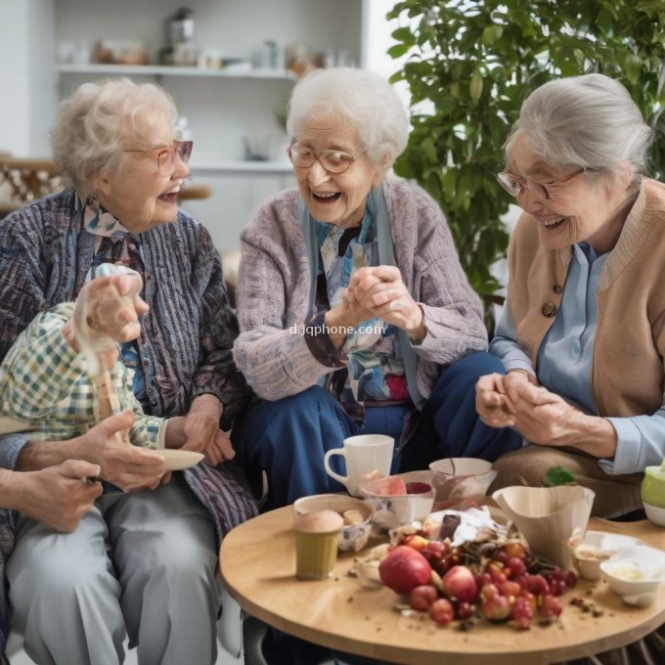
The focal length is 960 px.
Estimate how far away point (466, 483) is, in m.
1.638
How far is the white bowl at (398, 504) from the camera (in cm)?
154.6
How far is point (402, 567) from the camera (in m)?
1.326
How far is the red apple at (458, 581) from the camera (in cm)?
129.1
